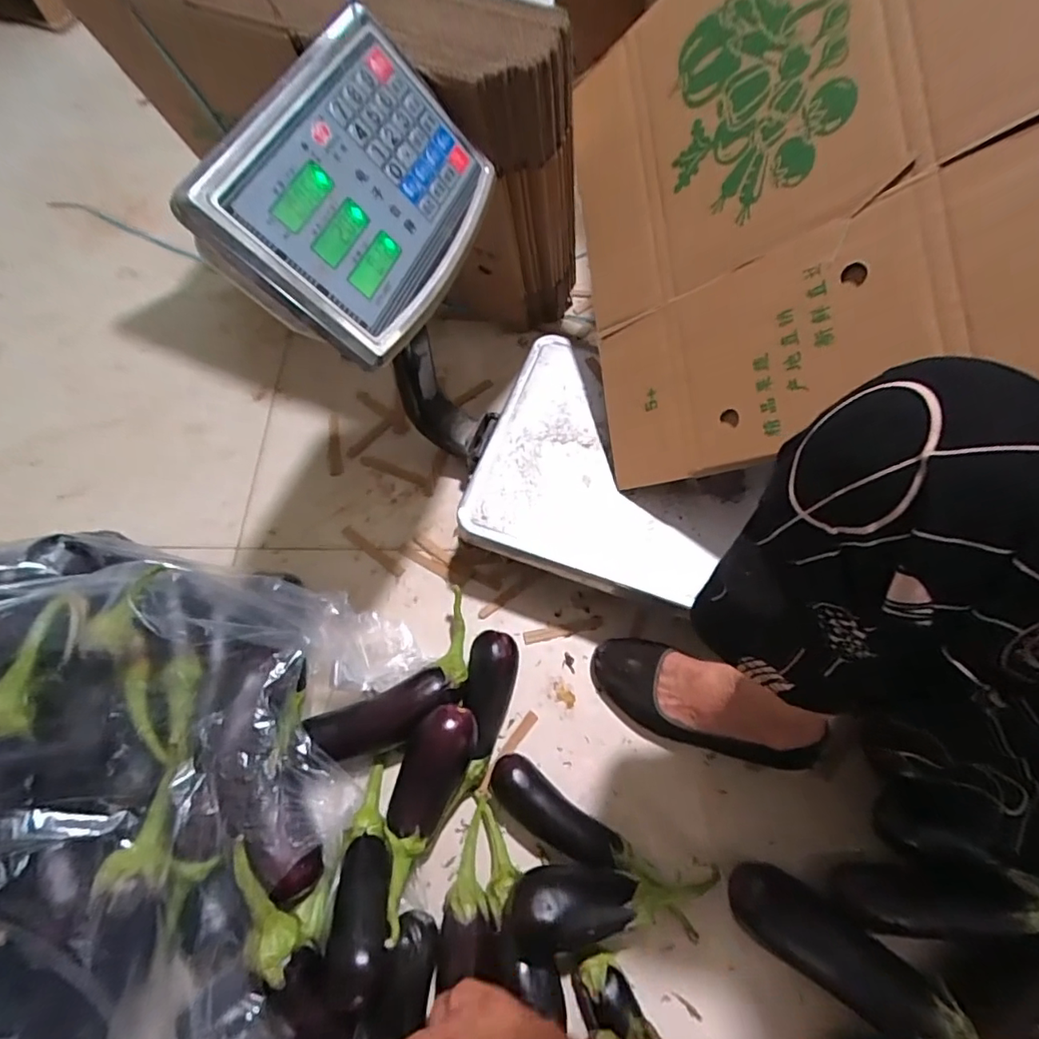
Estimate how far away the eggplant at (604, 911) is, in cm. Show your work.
Opposite edges: (511, 888), (709, 888)
True span ≈ 17.7 cm
Apparent span = 709 - 511 = 198 px
Focal length ≈ 530 px
Distance from the camera = focal length * true span / apparent span = 530 * 17.7 / 198 = 47.4 cm
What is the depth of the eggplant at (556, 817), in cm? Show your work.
Opposite edges: (493, 767), (614, 867)
True span ≈ 15.4 cm
Apparent span = sqrt((614 - 493)^2 + (867 - 767)^2) = 157 px
Distance from the camera = focal length * true span / apparent span = 530 * 15.4 / 157 = 52.0 cm
